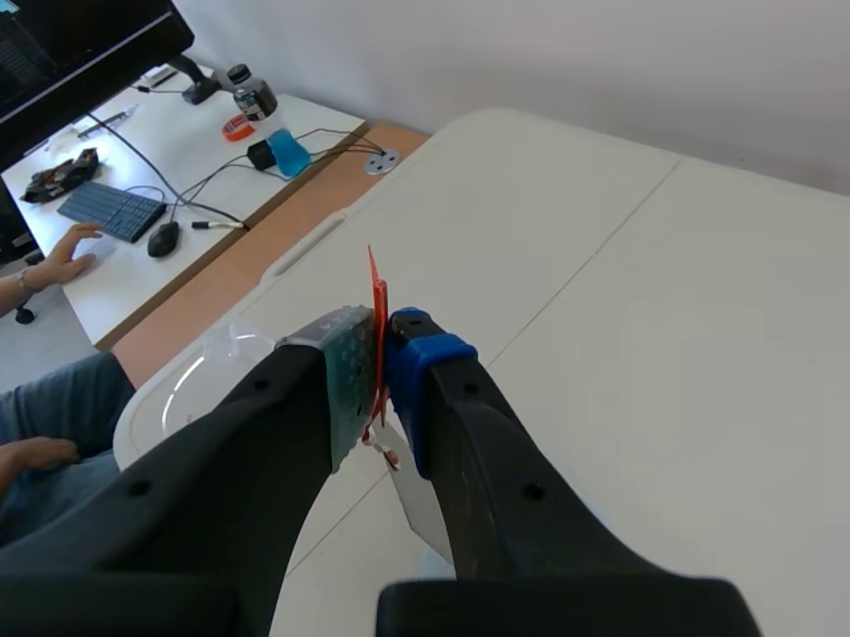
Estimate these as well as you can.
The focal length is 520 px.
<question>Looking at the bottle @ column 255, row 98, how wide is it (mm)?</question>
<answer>approx. 63 millimetres</answer>
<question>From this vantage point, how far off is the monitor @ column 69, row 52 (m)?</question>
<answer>approx. 1.142 metres</answer>
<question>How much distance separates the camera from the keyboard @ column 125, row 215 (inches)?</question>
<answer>approx. 46.2 inches</answer>
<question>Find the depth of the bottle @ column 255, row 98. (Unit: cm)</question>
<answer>approx. 94.5 centimetres</answer>
